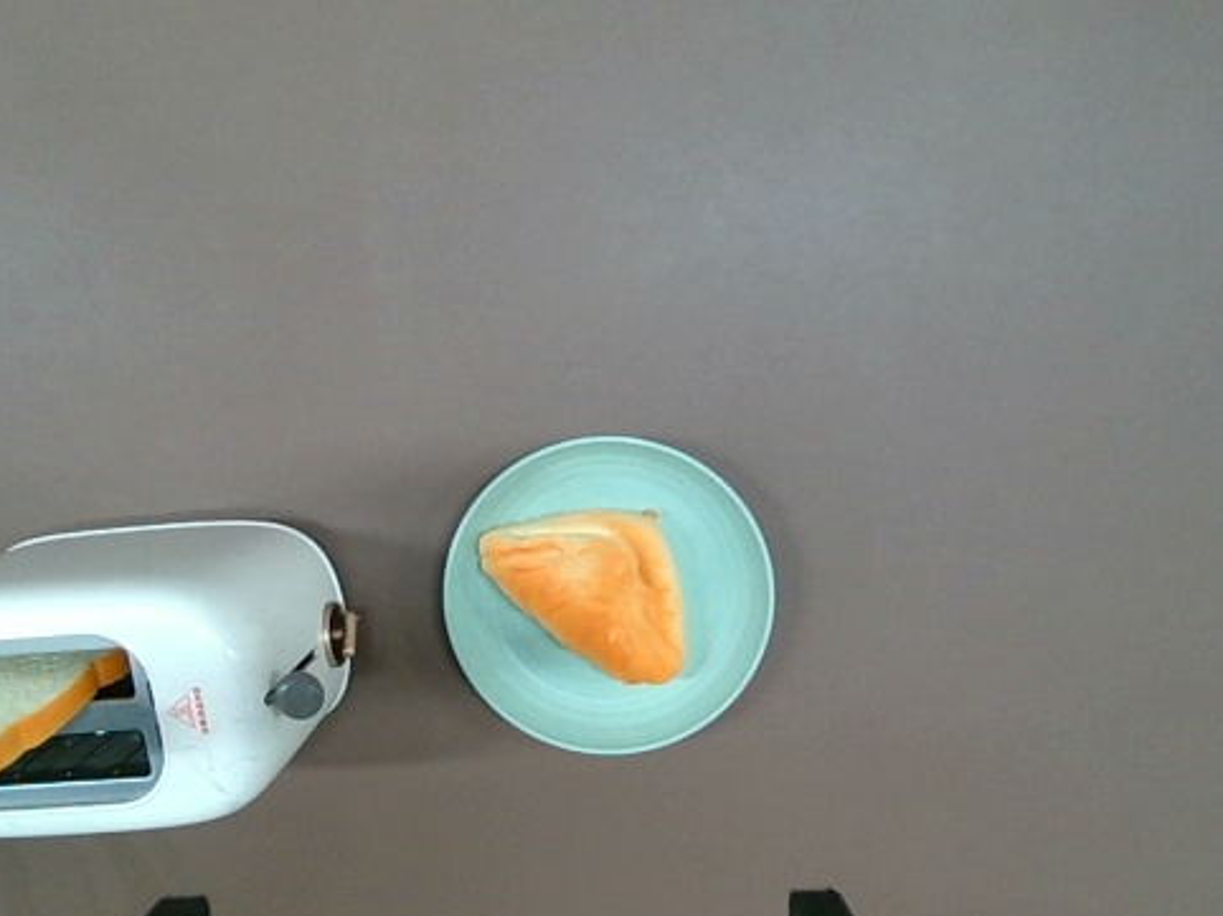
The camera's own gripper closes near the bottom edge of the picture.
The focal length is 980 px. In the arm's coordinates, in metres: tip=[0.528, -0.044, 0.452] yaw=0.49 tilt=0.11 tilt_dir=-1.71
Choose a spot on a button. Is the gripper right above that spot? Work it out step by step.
Button: pixel (295, 693)
Going straight down, the gripper lands at: (608, 476)
Offset right in the picture ≈ -0.150 m
Offset up in the picture ≈ -0.086 m
Picture right, in the arm's axes = (cos(yaw), sin(yaw)) = (cos(0.49), sin(0.49)) = (0.882, 0.471)
Picture up, in the arm's axes = (-sin(yaw), cos(yaw)) = (-0.471, 0.882)
Move = offset right × picture right + offset up × picture up = -0.150 × (0.882, 0.471) + (-0.086) × (-0.471, 0.882) = (-0.092, -0.147) m
New position = tip + move = (0.528, -0.044) + (-0.092, -0.147) = (0.436, -0.191) m
Length of the move = √((-0.092)² + (-0.147)²) = 0.173 m
Lined up (within 0.02 m)? 0.173 ≥ 0.02, so no
